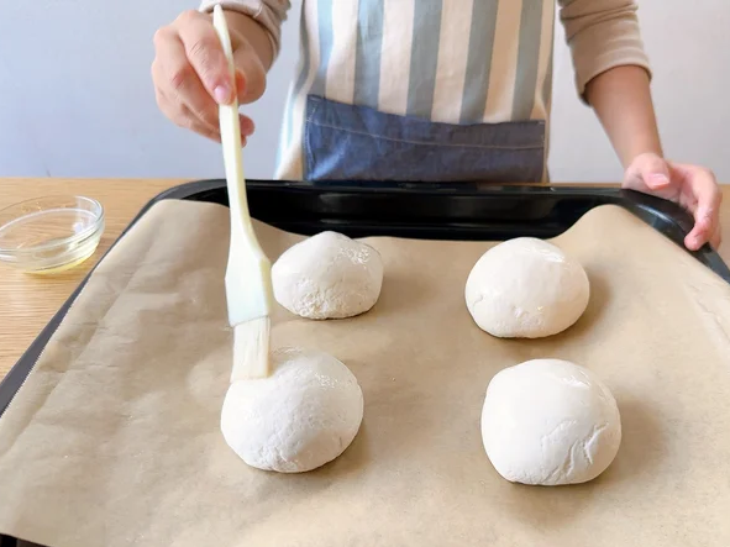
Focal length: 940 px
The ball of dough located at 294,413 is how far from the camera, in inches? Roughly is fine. Approximately 24 in.
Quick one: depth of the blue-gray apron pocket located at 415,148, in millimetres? Approximately 850 mm.
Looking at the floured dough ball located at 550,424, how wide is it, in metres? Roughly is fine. Approximately 0.09 m.
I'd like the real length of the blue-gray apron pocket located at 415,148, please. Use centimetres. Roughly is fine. Approximately 22 cm.
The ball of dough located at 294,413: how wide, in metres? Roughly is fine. Approximately 0.09 m.
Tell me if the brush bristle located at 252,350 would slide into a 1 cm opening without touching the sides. No.
